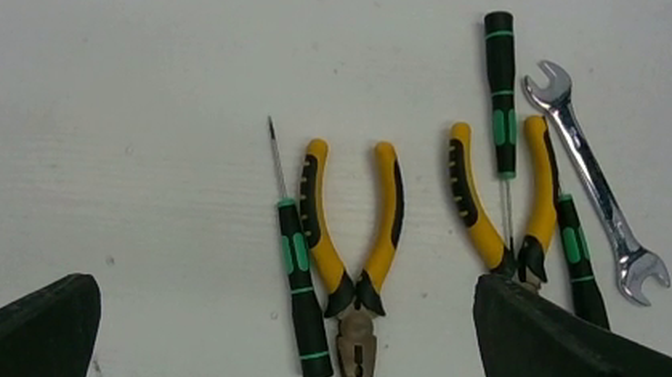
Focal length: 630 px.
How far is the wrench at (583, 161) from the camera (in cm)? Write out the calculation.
Actual size ≈ 12.9 cm
Edge pixels: (545, 85), (644, 282)
Apparent size = sqrt((644 - 545)^2 + (282 - 85)^2) = 220 px
Distance from the camera = focal length * actual size / apparent size = 630 * 12.9 / 220 = 36.9 cm
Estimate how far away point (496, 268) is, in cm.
34.9
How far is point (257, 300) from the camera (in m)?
0.34
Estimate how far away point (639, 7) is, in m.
0.39
